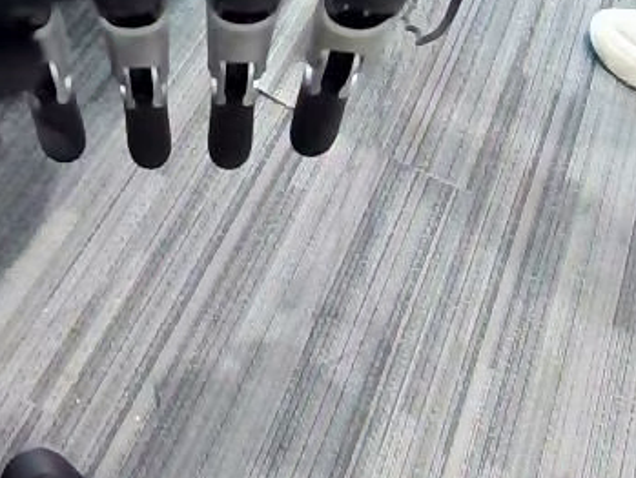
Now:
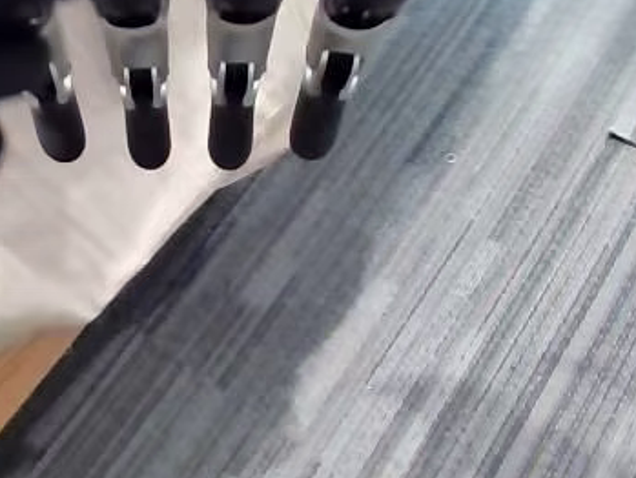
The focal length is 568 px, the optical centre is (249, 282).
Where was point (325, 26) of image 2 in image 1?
on the gripper
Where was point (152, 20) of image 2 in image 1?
on the gripper
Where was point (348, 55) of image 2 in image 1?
on the gripper
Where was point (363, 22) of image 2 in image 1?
on the gripper
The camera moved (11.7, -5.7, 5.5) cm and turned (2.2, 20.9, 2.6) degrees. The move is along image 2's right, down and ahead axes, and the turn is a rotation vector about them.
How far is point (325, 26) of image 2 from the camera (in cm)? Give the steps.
Same point in image 1: it moves with the camera, so can't triangulate
Depth by eye ≈ 13.9 cm
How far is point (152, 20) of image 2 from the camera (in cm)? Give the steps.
Same point in image 1: it moves with the camera, so can't triangulate
Depth by eye ≈ 12.1 cm
